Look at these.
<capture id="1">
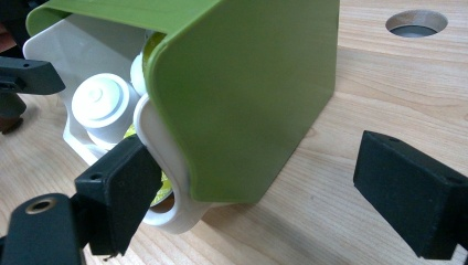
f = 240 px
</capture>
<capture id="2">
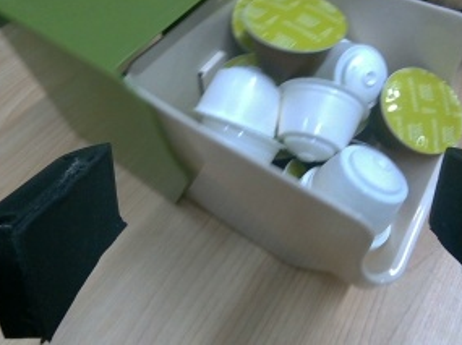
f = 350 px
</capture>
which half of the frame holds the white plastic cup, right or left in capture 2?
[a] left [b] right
b
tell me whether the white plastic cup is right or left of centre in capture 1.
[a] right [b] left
b
